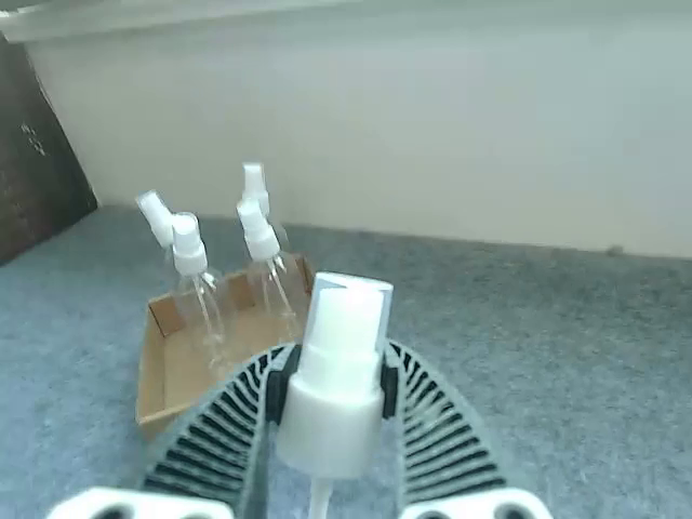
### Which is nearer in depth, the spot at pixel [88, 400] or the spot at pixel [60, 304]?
the spot at pixel [88, 400]

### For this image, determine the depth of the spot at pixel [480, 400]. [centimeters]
35.3 centimeters

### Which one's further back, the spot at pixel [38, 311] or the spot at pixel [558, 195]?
the spot at pixel [38, 311]

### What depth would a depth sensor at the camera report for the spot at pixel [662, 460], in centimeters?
29.7 centimeters

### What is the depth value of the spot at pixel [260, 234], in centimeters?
35.4 centimeters

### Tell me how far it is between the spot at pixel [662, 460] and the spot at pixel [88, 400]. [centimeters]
43.0 centimeters

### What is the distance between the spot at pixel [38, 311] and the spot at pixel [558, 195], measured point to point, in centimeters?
55.8 centimeters

